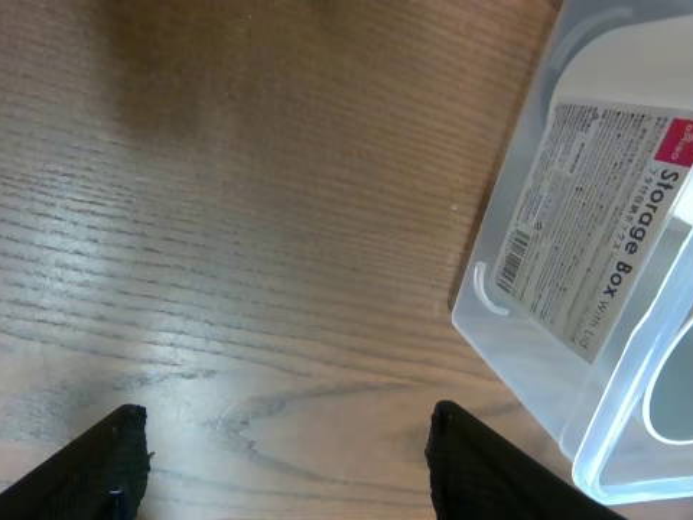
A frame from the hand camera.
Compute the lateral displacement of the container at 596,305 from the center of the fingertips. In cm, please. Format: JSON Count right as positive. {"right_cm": 9.8}
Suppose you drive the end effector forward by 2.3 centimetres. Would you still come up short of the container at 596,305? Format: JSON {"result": true}
